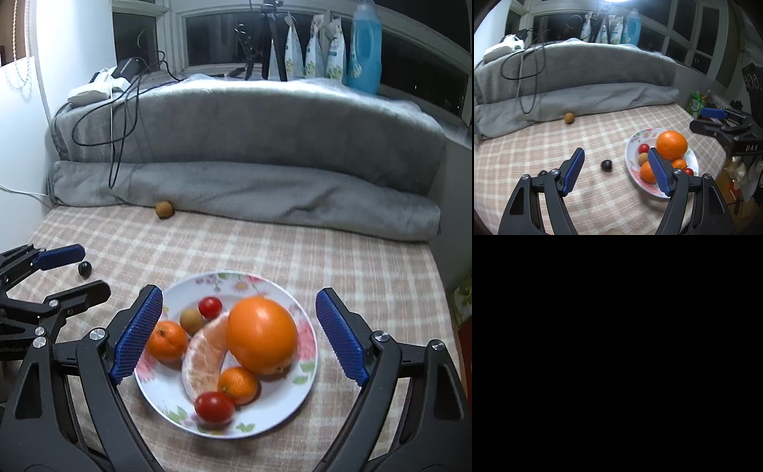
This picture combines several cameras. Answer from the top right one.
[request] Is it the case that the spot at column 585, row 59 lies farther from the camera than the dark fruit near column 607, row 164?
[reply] yes
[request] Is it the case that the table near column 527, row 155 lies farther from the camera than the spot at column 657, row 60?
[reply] no
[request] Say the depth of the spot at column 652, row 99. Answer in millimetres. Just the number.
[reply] 412
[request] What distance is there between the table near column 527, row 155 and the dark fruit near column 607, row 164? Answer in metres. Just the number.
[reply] 0.180
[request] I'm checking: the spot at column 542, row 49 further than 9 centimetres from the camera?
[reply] yes
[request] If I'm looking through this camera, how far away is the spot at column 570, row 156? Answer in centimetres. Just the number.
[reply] 21.2
